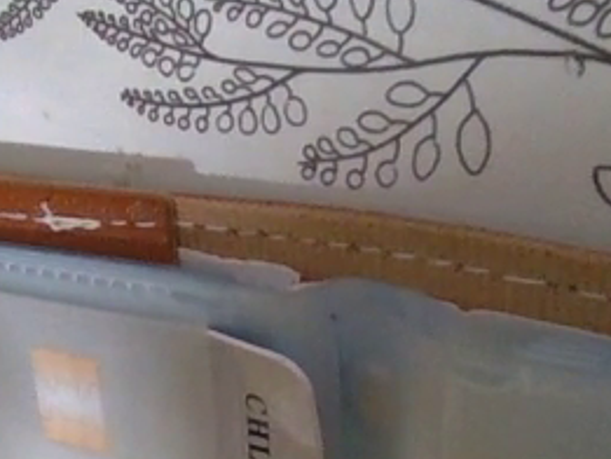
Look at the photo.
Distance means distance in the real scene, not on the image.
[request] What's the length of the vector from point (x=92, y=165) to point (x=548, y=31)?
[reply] 0.044m
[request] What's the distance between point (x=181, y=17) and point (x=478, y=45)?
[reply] 0.026m
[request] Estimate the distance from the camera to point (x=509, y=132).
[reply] 0.073m
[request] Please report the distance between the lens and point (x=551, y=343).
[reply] 0.071m
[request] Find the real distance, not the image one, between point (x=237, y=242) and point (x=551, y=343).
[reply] 0.028m
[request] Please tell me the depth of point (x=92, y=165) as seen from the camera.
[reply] 0.089m
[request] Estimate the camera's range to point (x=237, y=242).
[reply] 0.082m
